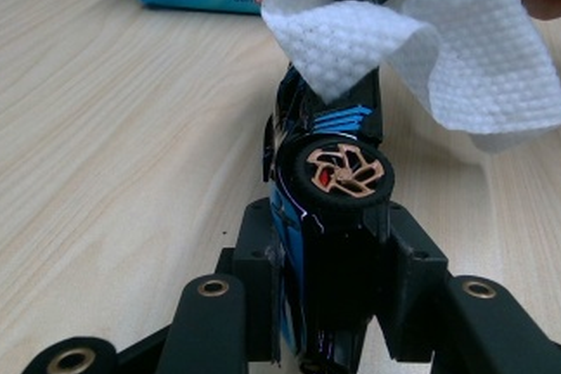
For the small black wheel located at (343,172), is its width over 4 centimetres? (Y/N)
N
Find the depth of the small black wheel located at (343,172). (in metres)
~0.072 metres
